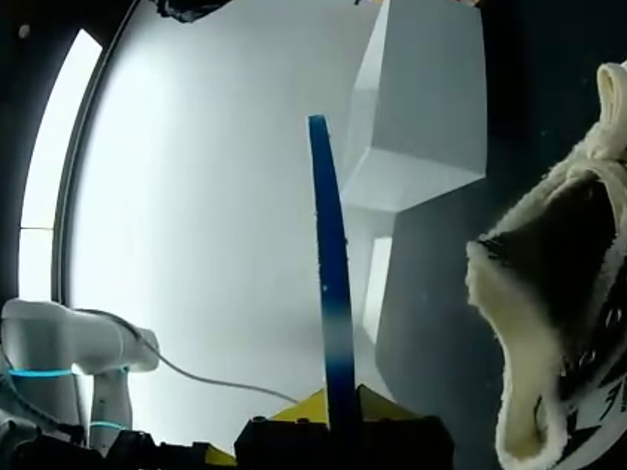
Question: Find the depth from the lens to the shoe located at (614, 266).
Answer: It's about 6.9 centimetres away.

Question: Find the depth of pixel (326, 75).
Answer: It's about 160.9 centimetres away.

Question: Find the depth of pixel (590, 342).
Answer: It's about 7.1 centimetres away.

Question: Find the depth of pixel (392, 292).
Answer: It's about 64.6 centimetres away.

